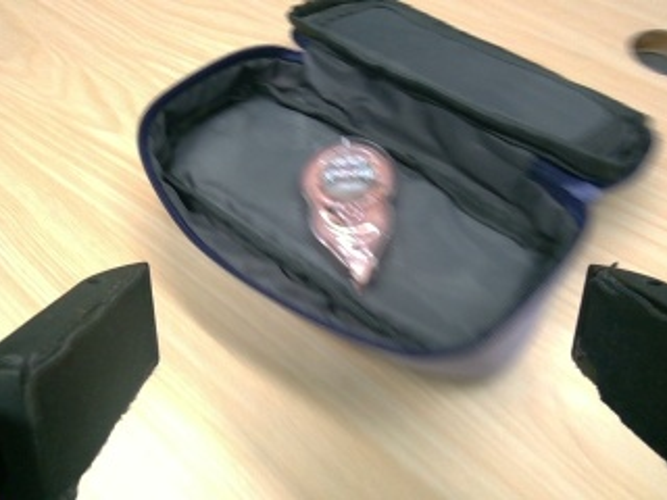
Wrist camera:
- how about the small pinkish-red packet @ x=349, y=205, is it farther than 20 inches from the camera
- no
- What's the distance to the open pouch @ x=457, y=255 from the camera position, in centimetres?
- Maybe 23.0 centimetres.
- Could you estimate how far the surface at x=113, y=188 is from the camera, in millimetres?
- I'd say 264 millimetres.
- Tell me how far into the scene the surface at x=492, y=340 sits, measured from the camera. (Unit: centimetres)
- The surface at x=492, y=340 sits about 21.0 centimetres away.
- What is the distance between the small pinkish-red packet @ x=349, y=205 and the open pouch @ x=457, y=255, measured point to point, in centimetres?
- Approximately 6.0 centimetres.
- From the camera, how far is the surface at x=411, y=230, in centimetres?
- Maybe 23.7 centimetres.
